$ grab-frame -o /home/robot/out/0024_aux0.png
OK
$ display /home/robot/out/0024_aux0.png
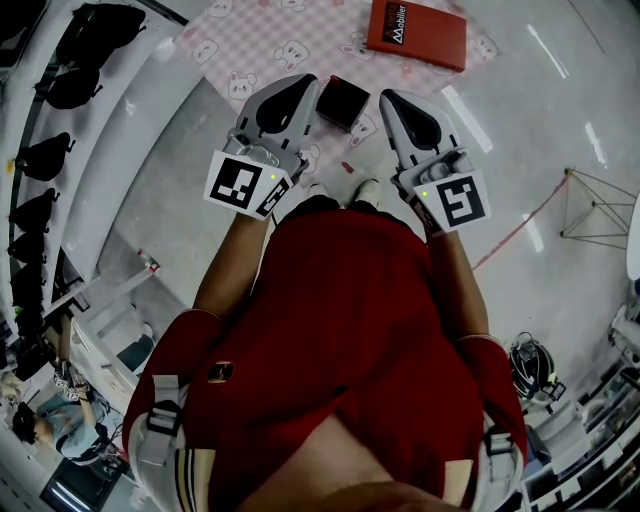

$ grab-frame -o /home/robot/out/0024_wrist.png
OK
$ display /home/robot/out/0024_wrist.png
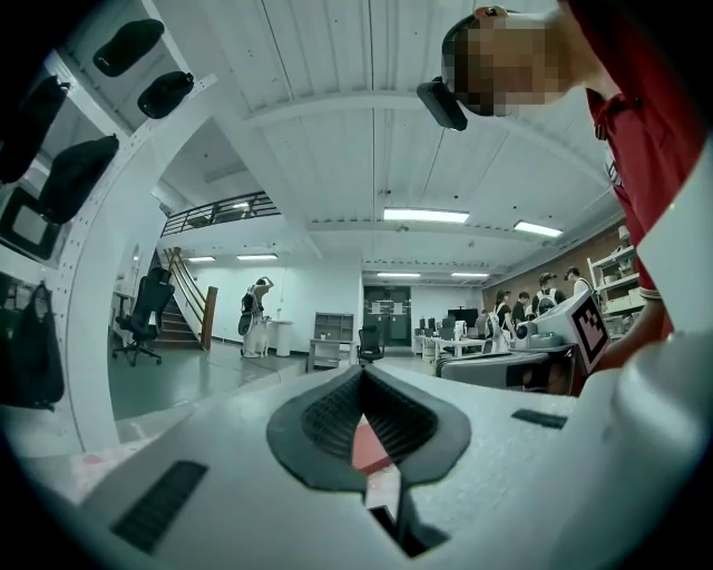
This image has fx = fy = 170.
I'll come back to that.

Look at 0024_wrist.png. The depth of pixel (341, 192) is 2.37 m.
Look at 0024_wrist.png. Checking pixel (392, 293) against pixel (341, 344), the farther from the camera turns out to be pixel (392, 293).
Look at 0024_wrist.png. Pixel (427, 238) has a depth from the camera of 3.42 m.
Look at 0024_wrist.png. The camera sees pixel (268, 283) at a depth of 3.32 m.
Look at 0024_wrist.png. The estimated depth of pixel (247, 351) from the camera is 2.78 m.
